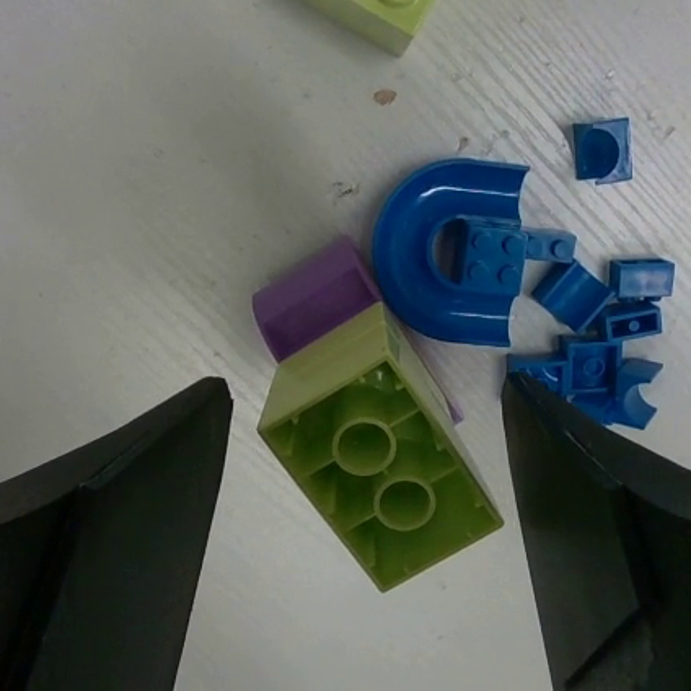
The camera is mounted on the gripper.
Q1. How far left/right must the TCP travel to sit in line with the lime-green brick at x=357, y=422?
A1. left by 0.1 centimetres

